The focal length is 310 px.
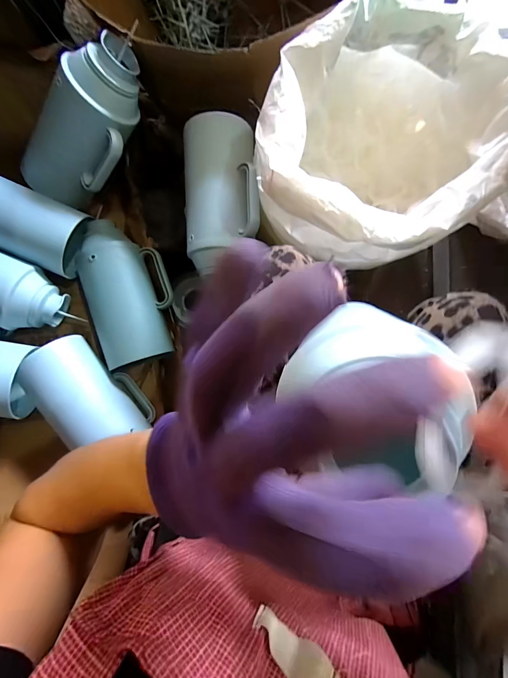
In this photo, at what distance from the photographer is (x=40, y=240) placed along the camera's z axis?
688 millimetres

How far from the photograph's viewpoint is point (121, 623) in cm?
17.3

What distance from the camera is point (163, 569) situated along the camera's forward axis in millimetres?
219

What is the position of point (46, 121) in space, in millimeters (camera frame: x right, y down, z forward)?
(-414, -433, 625)

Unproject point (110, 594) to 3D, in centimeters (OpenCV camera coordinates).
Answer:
(-8.6, 15.3, 18.8)

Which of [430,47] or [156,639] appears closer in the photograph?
[156,639]

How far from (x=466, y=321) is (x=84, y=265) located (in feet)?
2.367

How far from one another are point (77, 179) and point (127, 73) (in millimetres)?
234

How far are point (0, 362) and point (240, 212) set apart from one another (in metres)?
0.580

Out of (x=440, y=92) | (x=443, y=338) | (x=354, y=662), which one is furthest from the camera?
(x=440, y=92)

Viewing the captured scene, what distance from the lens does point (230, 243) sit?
63.6cm

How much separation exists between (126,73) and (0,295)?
0.490m

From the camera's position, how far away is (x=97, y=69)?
0.551m

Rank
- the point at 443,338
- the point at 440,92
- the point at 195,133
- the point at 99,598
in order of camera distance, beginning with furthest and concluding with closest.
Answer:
the point at 195,133
the point at 440,92
the point at 443,338
the point at 99,598

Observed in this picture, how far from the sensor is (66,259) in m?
0.682

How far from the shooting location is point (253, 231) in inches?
24.48

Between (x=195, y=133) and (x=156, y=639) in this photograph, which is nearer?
(x=156, y=639)

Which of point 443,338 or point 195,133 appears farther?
point 195,133

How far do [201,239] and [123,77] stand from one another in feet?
1.032

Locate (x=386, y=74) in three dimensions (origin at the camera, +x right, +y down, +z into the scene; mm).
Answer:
(235, -467, 555)

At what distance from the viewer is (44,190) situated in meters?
0.689

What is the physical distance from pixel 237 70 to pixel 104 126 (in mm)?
292

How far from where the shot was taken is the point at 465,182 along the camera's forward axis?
0.470 m
